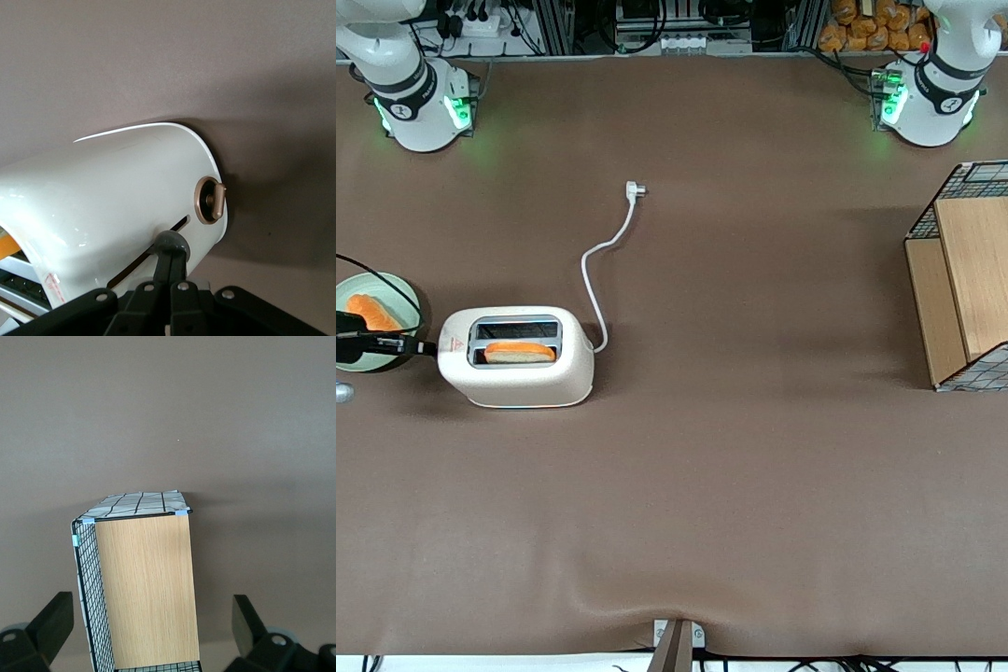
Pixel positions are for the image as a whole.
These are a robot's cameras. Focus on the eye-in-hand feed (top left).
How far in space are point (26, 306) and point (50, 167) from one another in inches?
5.38

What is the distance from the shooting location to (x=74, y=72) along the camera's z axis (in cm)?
33.3

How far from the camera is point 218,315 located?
0.267ft

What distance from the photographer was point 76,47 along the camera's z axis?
31.6 cm

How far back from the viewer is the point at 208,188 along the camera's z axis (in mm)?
224

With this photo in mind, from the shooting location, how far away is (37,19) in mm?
339

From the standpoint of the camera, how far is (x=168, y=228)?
0.186m

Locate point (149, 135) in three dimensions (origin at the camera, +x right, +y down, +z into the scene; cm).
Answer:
(-1.5, -2.7, 22.7)

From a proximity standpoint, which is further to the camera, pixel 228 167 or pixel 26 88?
pixel 26 88

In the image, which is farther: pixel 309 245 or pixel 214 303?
pixel 309 245

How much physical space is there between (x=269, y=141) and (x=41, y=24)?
1.001 ft

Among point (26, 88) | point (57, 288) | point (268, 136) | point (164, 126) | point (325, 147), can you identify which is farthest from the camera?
point (26, 88)

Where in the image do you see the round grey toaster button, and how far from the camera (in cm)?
[170, 244], 16.2 cm

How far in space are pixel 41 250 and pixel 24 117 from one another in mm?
347

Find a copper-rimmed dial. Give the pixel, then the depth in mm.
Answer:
(210, 199), 221 mm

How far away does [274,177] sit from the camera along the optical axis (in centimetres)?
22.7

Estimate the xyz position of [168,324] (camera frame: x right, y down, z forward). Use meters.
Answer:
(0.000, 0.064, 0.110)

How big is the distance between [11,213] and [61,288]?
5.1 centimetres

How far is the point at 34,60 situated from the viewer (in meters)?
0.372
